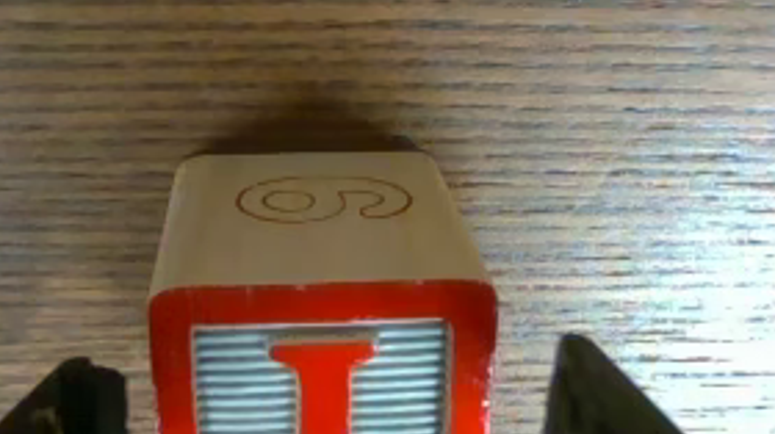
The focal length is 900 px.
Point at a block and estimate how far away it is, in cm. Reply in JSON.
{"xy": [322, 305], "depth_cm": 7.8}
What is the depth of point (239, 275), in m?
0.079
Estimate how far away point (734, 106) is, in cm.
10.6
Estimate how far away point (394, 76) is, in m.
0.103
